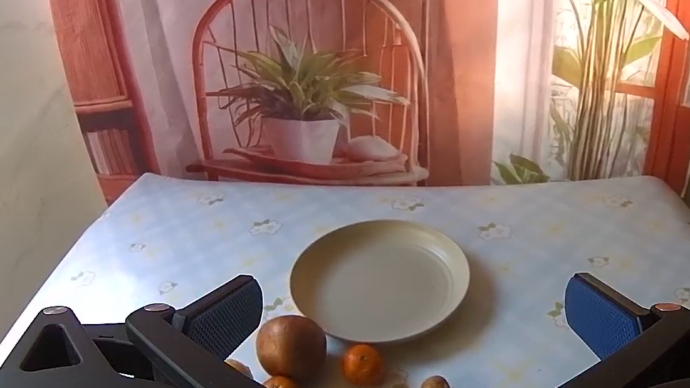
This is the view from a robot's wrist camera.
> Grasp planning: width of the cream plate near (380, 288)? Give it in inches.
~7.8 in
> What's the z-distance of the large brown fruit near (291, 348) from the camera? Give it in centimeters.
~37.7 cm
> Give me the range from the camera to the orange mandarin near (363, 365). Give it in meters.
~0.386 m
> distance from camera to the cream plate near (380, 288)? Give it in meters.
~0.509 m
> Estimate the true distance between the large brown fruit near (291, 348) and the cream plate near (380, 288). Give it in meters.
~0.151 m
